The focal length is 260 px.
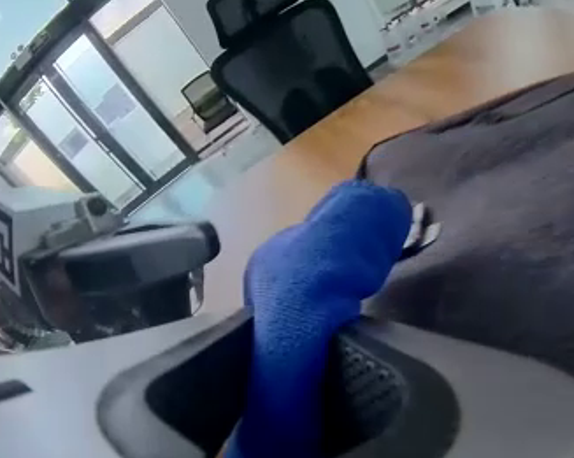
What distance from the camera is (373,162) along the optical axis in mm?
251

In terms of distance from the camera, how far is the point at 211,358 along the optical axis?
0.079m

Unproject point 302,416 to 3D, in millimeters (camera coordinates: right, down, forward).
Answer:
(6, 69, 91)

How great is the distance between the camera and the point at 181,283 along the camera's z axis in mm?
181

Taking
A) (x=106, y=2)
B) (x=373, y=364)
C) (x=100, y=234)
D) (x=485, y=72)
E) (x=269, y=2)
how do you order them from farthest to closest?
(x=106, y=2)
(x=269, y=2)
(x=485, y=72)
(x=100, y=234)
(x=373, y=364)

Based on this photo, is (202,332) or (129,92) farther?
(129,92)

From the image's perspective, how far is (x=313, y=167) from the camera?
474 mm

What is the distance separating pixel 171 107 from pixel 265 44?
3071 mm

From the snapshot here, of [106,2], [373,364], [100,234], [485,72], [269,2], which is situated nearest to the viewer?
[373,364]

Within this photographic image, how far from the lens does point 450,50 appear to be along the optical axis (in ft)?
1.598

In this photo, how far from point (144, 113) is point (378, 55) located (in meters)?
3.455

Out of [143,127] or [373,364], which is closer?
[373,364]

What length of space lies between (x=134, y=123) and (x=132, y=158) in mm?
515

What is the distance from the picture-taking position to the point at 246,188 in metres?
0.557

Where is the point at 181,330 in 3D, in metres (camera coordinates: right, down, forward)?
(-0.035, 0.035, 0.086)

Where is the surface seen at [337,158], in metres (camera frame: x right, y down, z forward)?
(0.091, -0.122, 0.452)

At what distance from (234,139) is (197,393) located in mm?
3811

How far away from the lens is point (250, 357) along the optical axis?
97mm

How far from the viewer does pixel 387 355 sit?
74 millimetres

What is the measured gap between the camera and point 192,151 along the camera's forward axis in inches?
142.55

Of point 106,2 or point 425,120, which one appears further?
point 106,2

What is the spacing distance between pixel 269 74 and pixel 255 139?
251.3 centimetres

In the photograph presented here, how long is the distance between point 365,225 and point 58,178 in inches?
183.23
